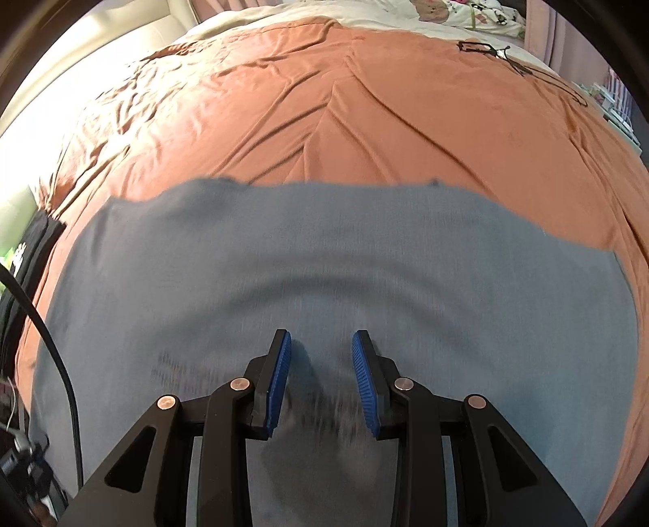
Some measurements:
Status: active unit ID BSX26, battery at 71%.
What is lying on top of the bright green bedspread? The bedspread is orange, not green; a grey cloth is on it.
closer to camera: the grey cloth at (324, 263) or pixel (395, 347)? Pixel (395, 347)
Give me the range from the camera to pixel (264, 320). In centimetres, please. 11.8 cm
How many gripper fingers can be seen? Two
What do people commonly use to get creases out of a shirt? An iron
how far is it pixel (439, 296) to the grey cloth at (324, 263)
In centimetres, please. 5.6 cm
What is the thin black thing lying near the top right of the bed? A black cable
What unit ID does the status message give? The active unit ID is BSX26.
